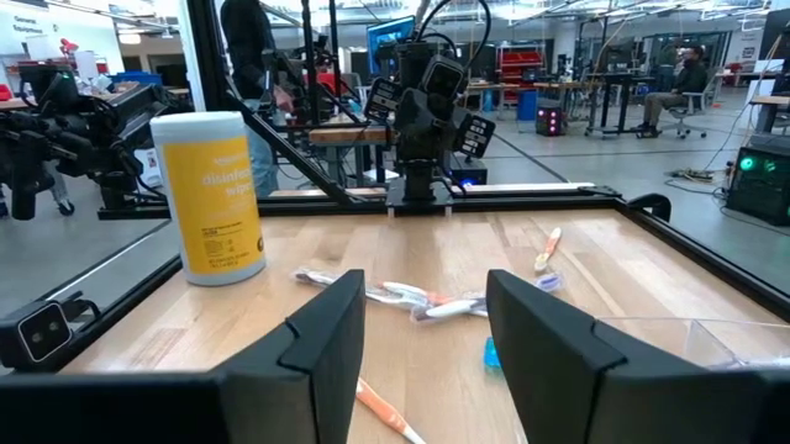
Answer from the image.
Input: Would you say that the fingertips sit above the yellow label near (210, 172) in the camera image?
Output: No.
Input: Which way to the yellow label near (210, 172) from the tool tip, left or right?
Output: Left.
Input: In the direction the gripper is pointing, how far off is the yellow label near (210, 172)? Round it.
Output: 36 centimetres.
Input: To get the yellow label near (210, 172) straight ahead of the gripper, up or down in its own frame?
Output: Down.
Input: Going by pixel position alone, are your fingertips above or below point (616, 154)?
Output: Below.
